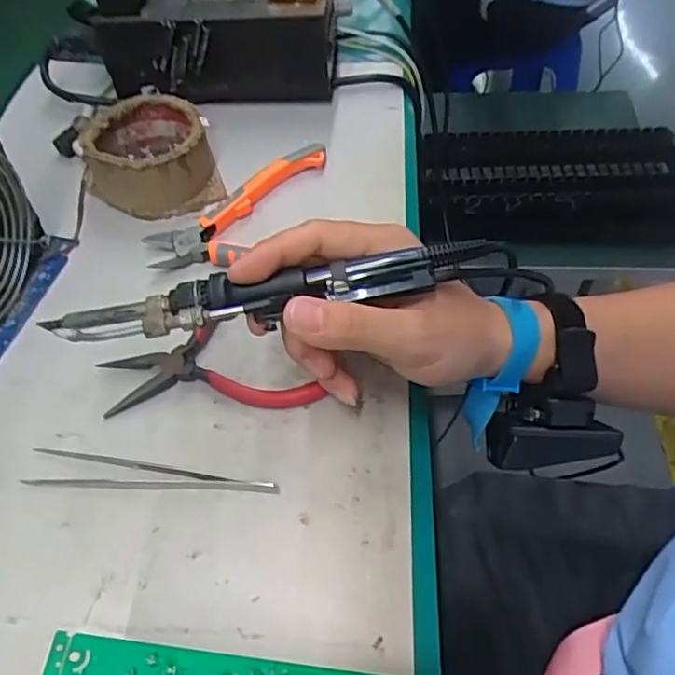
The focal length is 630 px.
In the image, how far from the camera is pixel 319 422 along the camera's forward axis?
336mm

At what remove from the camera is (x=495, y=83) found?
4.279ft

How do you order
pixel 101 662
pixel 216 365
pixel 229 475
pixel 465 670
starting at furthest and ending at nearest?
pixel 465 670
pixel 216 365
pixel 229 475
pixel 101 662

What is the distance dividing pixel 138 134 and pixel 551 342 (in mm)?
333

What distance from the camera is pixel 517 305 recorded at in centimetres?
34.4

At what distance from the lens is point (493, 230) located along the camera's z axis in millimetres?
794

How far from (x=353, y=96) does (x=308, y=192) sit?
0.390ft

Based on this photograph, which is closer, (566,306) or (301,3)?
(566,306)

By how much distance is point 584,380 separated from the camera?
0.336 m

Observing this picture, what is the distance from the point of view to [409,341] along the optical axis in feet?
0.939

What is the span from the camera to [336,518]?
0.305m

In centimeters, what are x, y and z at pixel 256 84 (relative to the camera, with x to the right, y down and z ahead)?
(-6.5, -20.3, 50.3)

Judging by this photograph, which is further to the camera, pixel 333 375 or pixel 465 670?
pixel 465 670

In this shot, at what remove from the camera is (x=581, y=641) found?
1.380 ft

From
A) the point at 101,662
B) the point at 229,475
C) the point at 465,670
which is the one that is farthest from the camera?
the point at 465,670

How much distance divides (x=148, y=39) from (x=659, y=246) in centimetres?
64.0

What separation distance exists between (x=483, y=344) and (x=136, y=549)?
7.71 inches

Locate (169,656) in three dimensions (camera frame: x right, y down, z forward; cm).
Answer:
(-5.8, 11.1, 21.8)

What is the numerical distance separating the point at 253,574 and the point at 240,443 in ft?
0.226

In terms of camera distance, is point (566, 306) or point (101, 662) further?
point (566, 306)

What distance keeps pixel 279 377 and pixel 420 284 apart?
0.352 ft

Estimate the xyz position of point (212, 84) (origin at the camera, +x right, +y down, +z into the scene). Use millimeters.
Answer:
(-98, -198, 492)

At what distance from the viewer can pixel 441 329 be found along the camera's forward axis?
0.293 m
